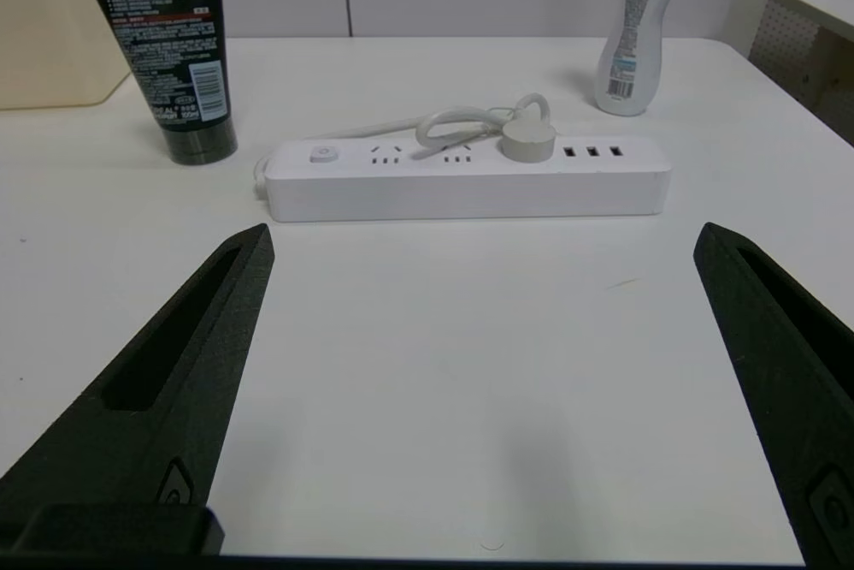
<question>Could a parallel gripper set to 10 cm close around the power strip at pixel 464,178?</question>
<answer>yep</answer>
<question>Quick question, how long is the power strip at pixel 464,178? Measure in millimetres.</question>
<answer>roughly 239 mm</answer>
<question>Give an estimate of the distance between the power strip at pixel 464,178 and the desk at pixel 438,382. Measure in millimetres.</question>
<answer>roughly 125 mm</answer>
